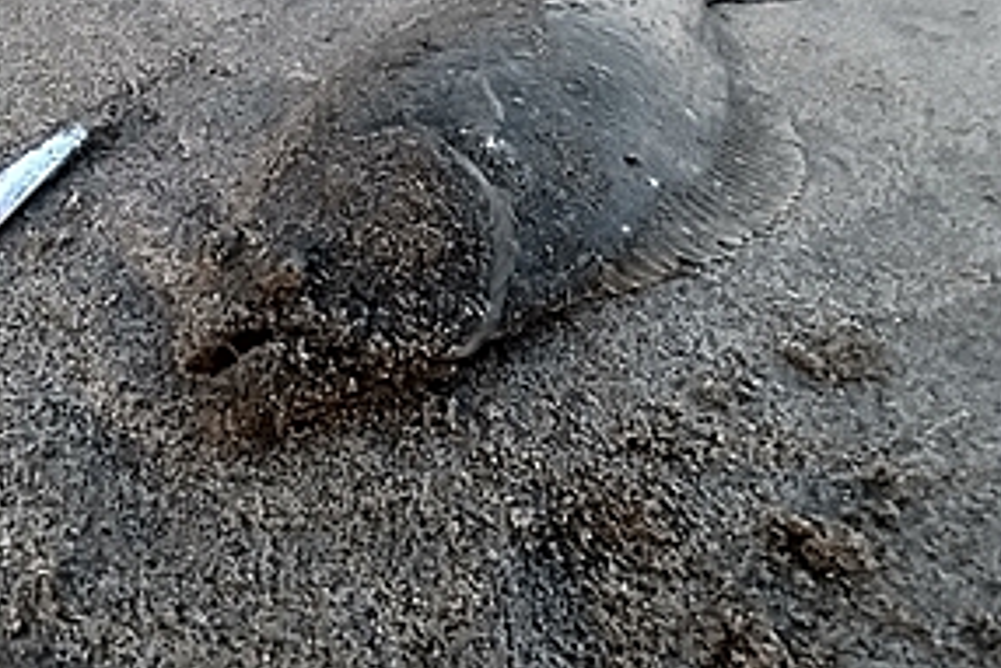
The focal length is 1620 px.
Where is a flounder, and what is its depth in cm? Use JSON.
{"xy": [488, 187], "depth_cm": 57.1}
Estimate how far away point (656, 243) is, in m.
0.628
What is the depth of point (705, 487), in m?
0.532
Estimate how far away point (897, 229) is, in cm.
67.1
